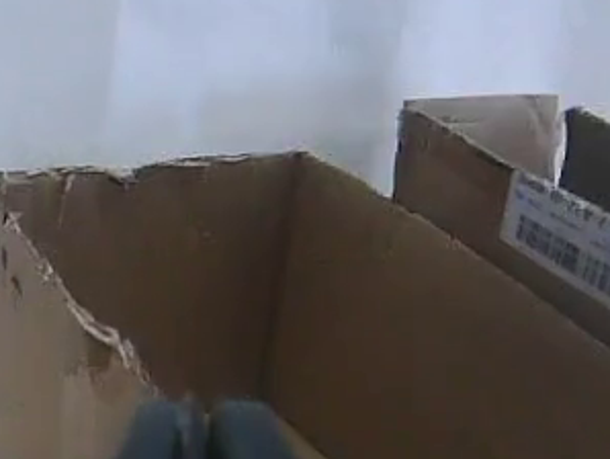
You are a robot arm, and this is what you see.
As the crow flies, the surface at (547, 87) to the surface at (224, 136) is ten inches.
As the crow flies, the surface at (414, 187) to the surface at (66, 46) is nine inches.
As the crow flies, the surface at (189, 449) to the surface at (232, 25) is twenty-two inches.
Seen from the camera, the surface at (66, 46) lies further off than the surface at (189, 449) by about twenty inches.
